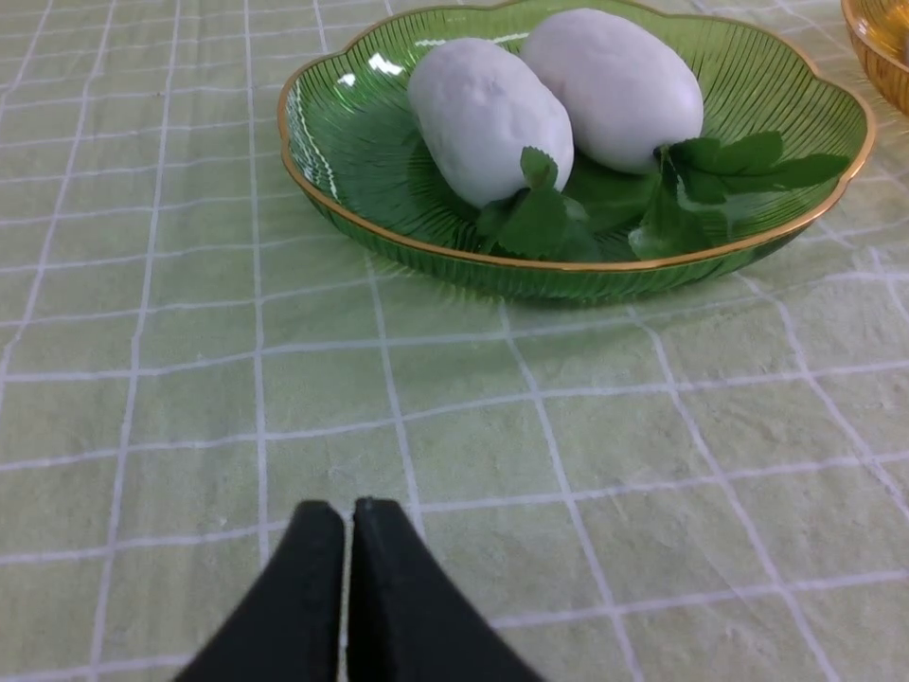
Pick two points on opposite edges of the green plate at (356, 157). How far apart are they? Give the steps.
Actual span ≈ 23.1 cm
Opposite edges: (282, 150), (870, 150)
Span in the image = 870 − 282 = 588 px
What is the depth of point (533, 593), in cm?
24.1
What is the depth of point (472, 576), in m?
0.246
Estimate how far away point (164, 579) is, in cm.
25.4
